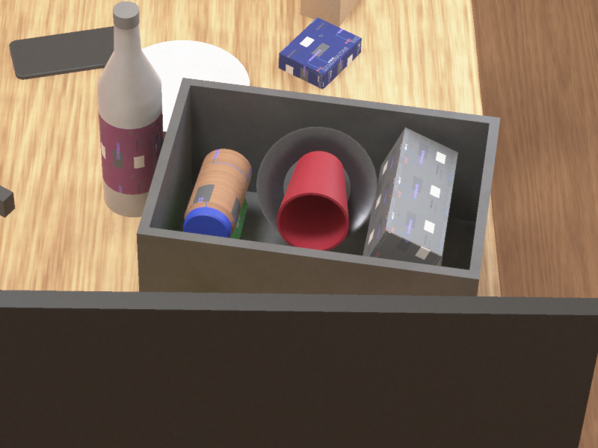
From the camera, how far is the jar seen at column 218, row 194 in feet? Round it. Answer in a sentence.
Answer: The camera depth at the jar seen at column 218, row 194 is 8 feet.
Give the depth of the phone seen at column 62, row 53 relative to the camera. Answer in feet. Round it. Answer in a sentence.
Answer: The distance from the camera to the phone seen at column 62, row 53 comes out to 9 feet.
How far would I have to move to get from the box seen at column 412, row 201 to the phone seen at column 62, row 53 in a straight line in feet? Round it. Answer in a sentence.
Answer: The straight-line distance between the box seen at column 412, row 201 and the phone seen at column 62, row 53 is 2 feet.
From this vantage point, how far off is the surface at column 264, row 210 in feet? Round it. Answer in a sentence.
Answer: The picture puts the surface at column 264, row 210 at a depth of 8 feet.
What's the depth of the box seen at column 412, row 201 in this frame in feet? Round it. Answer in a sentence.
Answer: The distance between the lens and the box seen at column 412, row 201 is 8 feet.
